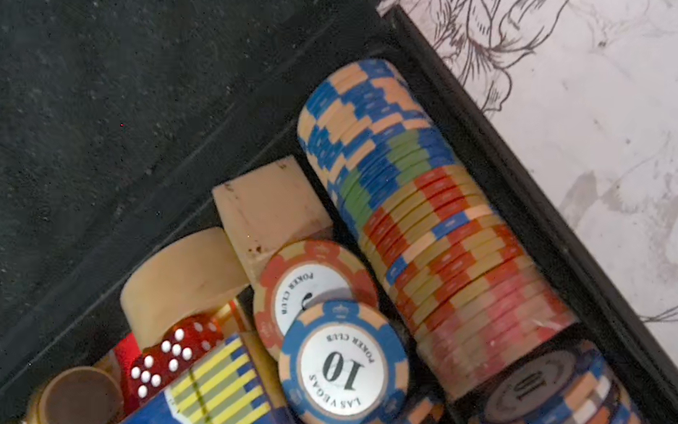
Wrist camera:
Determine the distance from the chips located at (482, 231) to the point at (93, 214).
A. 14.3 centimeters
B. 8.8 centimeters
A. 14.3 centimeters

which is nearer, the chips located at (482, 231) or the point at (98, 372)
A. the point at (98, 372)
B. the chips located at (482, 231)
B. the chips located at (482, 231)

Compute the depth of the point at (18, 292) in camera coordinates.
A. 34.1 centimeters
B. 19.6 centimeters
B. 19.6 centimeters

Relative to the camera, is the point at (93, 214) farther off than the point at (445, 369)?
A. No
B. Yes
B. Yes

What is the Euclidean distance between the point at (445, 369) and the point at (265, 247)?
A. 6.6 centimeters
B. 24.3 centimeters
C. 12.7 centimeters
A. 6.6 centimeters

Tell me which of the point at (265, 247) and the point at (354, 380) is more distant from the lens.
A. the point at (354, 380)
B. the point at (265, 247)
B. the point at (265, 247)

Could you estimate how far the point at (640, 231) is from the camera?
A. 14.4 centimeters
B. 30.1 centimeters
A. 14.4 centimeters

